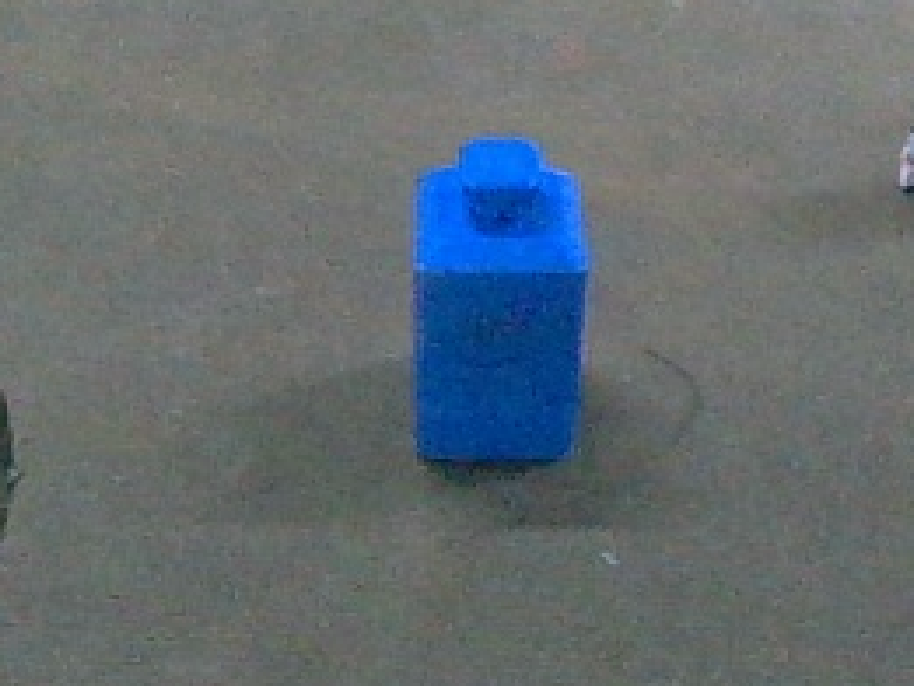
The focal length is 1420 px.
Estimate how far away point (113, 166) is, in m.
0.542
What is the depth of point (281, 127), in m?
0.571
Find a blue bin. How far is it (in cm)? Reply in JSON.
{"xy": [499, 302], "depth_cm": 37.8}
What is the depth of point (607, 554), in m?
0.382
